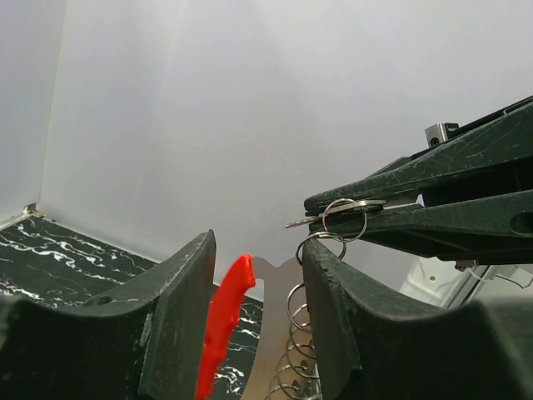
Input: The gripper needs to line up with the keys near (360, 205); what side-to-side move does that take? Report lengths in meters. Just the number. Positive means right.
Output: 0.042
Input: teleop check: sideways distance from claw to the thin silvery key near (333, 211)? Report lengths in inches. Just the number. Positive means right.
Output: 1.3
